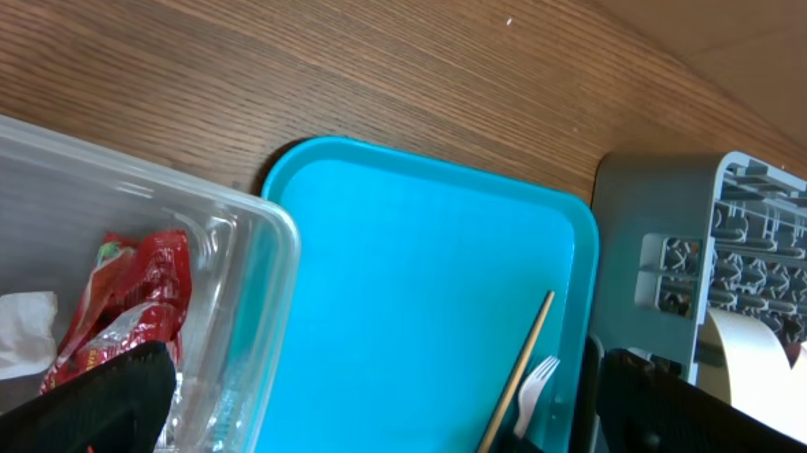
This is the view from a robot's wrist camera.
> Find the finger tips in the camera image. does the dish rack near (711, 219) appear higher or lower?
The dish rack near (711, 219) is higher in the camera image.
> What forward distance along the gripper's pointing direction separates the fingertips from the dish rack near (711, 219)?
22.2 cm.
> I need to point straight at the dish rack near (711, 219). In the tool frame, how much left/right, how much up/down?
Move 24.4 cm to the right and 8.1 cm down.
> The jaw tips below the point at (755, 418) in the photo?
No.
